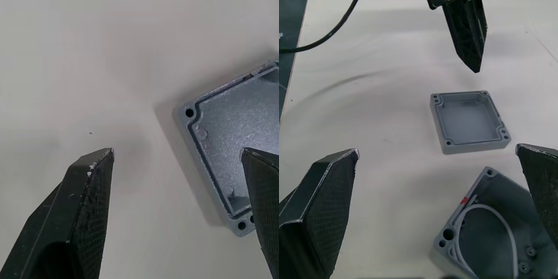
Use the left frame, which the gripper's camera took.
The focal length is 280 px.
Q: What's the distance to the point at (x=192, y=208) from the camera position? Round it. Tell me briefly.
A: 0.13 metres.
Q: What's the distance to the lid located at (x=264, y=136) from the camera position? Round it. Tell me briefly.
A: 0.14 metres.
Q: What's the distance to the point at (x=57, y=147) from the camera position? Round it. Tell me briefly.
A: 0.13 metres.
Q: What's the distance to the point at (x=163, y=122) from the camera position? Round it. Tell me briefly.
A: 0.13 metres.
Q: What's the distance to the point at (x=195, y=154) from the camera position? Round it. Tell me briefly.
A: 0.13 metres.
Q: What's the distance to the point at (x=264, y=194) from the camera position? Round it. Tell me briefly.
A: 0.08 metres.
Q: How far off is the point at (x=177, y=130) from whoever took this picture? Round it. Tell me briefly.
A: It's roughly 0.13 metres from the lens.
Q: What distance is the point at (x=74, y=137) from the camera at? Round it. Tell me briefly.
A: 0.13 metres, roughly.
